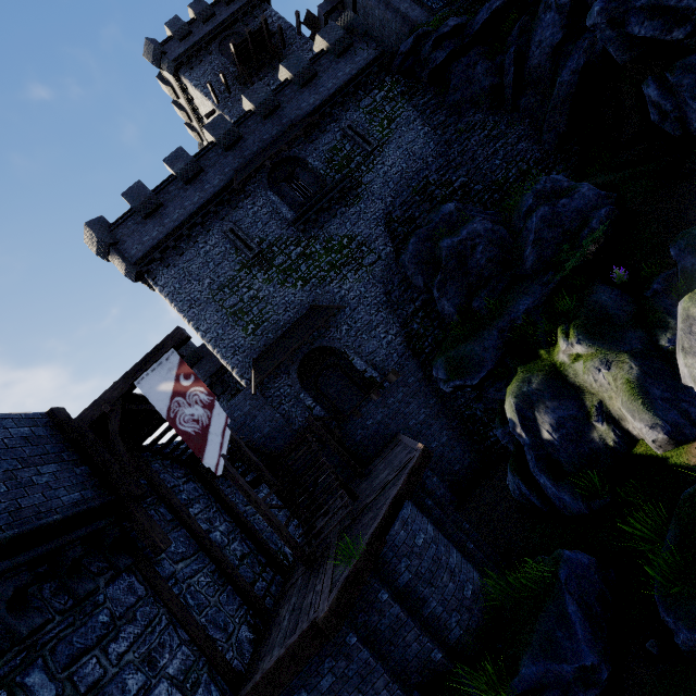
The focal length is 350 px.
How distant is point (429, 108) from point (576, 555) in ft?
75.2

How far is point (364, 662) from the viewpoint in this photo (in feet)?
22.2

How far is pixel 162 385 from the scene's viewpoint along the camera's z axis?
7.59 m

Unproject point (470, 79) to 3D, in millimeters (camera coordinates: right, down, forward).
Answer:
(7026, -15394, 19984)

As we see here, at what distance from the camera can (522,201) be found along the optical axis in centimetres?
1528

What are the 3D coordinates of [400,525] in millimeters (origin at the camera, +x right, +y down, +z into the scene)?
(1227, 4135, 8094)

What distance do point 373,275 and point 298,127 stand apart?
9.49 meters

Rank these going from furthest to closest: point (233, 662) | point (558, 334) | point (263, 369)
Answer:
point (263, 369) → point (558, 334) → point (233, 662)

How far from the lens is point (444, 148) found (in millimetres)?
20297

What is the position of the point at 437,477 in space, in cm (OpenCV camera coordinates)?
(435, 631, 1689)

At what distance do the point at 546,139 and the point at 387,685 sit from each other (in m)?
23.8

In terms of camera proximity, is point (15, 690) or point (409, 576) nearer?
point (15, 690)

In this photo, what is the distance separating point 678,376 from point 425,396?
10.2 meters

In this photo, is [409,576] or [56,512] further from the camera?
[409,576]

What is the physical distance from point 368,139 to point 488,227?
10060 mm

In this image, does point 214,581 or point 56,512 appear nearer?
point 56,512

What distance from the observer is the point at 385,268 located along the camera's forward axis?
62.5ft

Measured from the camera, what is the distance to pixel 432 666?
22.9ft

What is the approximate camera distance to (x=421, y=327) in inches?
698

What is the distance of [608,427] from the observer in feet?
30.0

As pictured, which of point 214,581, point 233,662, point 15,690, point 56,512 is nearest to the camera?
point 15,690

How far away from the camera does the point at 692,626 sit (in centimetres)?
471

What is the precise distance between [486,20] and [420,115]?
5758 millimetres
